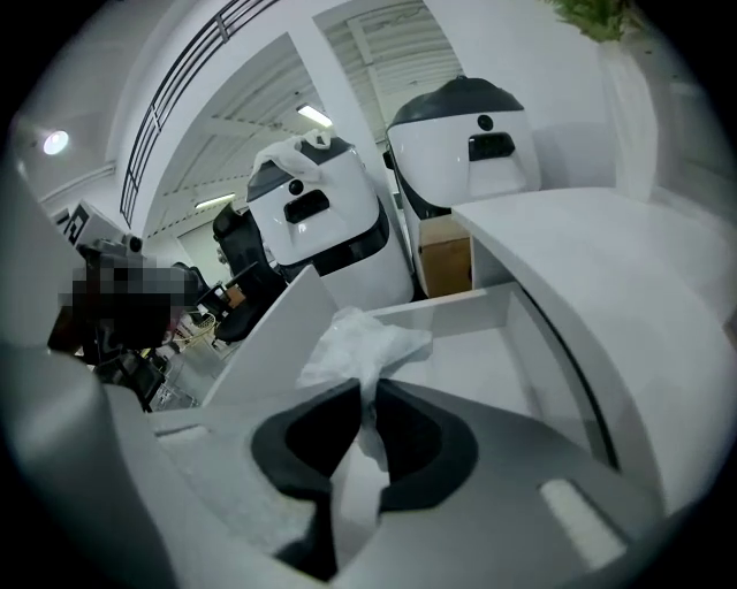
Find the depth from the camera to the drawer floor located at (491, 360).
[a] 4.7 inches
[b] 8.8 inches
[b]
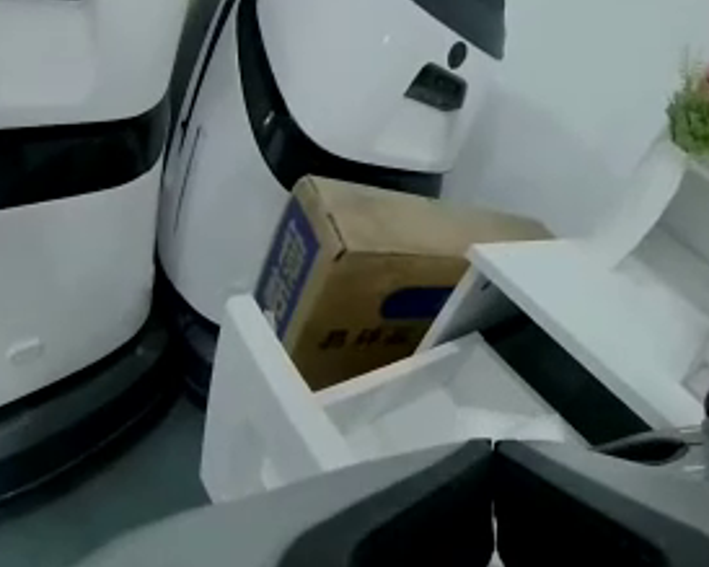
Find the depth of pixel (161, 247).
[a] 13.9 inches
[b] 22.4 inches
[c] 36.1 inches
[c]
